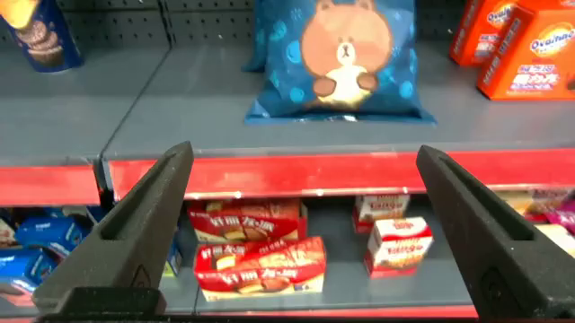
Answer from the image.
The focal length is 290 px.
Of the surface at <428, 154> and the surface at <416, 115>, the one in front from the camera's view is the surface at <428, 154>.
The surface at <331, 189> has a depth from the camera of 30.7 cm.
The camera is separated from the surface at <207, 257> by 54.1 cm.
The distance between the camera and the surface at <441, 166> comes out to 10.6 cm.
The distance from the surface at <416, 115> to the surface at <441, 166> is 25.2 cm.
Of the surface at <380, 108> and the surface at <420, 16>, the more remote from the camera is the surface at <420, 16>.
The straight-line distance between the surface at <420, 16> and the surface at <331, 189> is 38.5 cm.
A string stretched from the surface at <207, 257> to the surface at <428, 154> would measure 50.6 cm.
